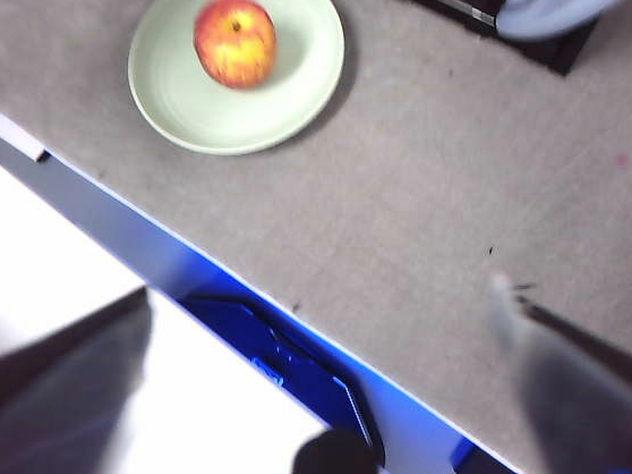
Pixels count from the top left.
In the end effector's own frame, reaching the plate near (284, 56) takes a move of 0.039 meters to the left, 0.024 meters up and 0.386 meters forward.
